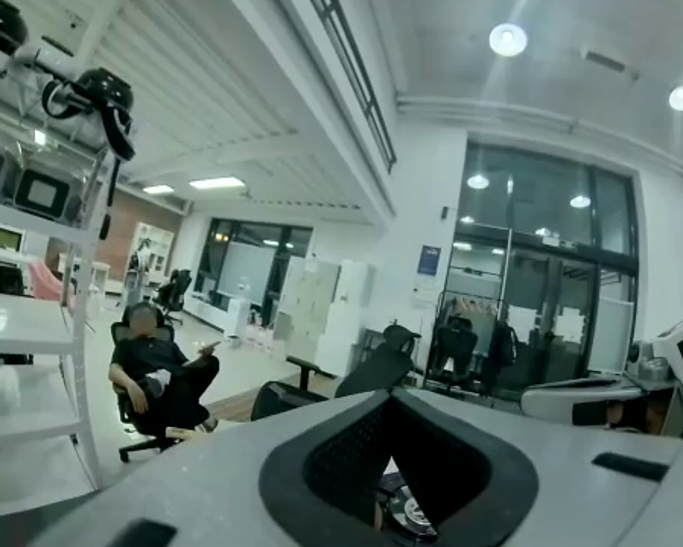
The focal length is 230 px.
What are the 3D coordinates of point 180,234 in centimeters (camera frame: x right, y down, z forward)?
(-400.7, -94.8, 528.3)

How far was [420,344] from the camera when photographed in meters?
3.105

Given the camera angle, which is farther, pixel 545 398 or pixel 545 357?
pixel 545 357

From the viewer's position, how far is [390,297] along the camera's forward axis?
3422mm

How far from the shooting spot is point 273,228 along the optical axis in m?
4.881

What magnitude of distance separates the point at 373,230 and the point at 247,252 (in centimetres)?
291.7

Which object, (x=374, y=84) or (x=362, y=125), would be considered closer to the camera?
(x=362, y=125)

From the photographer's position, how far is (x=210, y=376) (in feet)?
4.312

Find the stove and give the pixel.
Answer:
(408, 512)

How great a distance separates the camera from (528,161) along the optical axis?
312.9 cm

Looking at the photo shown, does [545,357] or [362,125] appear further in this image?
[545,357]

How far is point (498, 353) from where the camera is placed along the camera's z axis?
269.1cm

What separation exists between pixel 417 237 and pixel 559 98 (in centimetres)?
340.8

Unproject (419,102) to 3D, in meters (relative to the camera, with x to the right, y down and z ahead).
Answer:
(1.265, -3.081, 3.400)

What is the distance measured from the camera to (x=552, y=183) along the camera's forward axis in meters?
2.906

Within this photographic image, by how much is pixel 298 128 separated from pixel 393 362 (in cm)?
187.1

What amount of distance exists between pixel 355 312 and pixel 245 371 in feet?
5.669

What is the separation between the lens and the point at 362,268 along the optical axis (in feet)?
11.002
